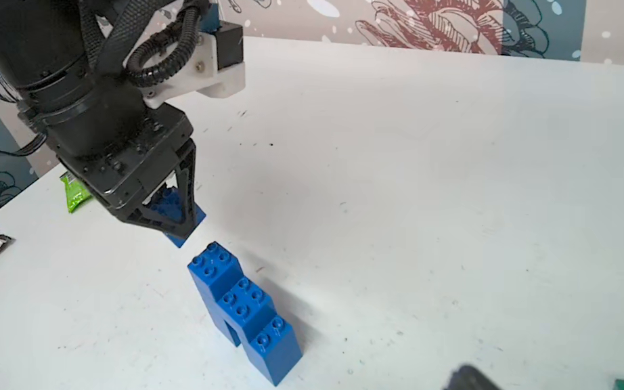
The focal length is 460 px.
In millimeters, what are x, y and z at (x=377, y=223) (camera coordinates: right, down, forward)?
(59, 23, 478)

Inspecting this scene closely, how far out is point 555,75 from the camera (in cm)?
59.0

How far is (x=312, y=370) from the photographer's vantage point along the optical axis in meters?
0.382

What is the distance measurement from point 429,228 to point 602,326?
0.135 m

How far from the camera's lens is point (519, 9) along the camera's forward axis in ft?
2.070

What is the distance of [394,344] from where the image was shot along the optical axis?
388mm

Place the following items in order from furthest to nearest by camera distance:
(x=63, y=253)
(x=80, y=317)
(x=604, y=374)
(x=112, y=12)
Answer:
(x=63, y=253) → (x=80, y=317) → (x=604, y=374) → (x=112, y=12)

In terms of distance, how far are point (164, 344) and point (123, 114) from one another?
0.240 metres

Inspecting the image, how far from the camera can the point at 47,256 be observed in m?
0.523

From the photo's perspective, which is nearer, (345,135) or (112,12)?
(112,12)

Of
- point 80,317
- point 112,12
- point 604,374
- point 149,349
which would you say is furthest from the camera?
point 80,317

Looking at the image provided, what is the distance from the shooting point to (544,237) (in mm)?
436

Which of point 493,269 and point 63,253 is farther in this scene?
point 63,253

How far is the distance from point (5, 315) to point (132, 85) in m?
0.372

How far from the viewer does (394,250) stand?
1.475 feet

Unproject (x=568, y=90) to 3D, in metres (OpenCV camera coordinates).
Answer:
(0.277, -0.113, 0.567)

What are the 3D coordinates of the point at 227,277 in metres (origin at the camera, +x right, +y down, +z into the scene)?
(-0.069, 0.060, 0.365)

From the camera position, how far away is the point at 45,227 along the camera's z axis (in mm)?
567

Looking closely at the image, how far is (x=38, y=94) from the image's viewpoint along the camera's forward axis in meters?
0.212

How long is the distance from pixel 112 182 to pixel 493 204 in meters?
0.358

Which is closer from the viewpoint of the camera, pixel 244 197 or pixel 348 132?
pixel 244 197

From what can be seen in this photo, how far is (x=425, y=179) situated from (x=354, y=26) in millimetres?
363

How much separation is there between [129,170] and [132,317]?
0.250 m
